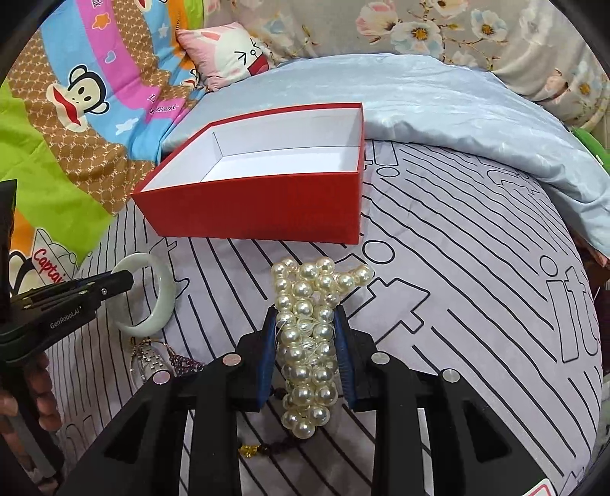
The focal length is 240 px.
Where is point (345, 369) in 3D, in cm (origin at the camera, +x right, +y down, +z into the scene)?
(1.5, 4.2, 8.1)

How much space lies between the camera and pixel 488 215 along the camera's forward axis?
0.182 meters

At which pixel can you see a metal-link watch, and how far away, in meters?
(150, 360), 0.140 meters

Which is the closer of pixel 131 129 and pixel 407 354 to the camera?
pixel 407 354

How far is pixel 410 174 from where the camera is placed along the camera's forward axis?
0.236 meters

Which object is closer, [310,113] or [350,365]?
[350,365]

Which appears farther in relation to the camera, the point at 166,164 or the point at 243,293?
the point at 166,164

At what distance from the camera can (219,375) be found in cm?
6.8

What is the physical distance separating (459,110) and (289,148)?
311 mm

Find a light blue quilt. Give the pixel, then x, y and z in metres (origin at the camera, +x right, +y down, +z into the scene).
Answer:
(457, 114), at (0.252, -0.237, 0.280)

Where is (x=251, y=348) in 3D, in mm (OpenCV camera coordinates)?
(-22, 36, 87)

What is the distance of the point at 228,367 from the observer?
72mm

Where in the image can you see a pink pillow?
(225, 53)

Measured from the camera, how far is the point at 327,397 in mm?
99

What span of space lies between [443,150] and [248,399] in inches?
13.64

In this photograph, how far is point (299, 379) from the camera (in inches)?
4.00

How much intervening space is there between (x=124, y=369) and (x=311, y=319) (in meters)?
0.181

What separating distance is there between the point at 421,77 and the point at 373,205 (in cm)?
63.1

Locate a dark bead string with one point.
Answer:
(251, 450)

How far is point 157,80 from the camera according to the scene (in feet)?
1.542

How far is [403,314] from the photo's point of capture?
0.476ft

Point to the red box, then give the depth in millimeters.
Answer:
[267, 213], 182 millimeters
